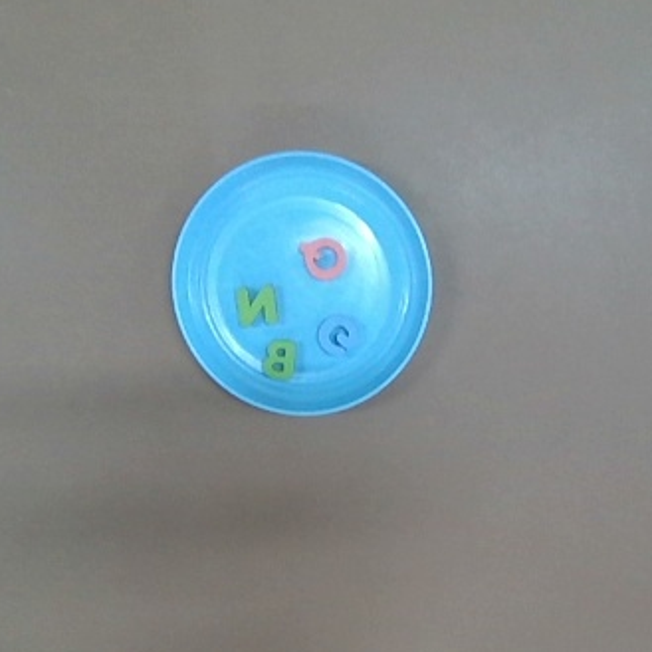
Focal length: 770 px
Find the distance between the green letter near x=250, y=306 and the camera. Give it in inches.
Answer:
23.7 in
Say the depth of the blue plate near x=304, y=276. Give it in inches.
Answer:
23.7 in
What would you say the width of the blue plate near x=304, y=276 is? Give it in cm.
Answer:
19.8 cm
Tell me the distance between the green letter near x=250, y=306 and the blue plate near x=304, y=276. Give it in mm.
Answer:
48 mm
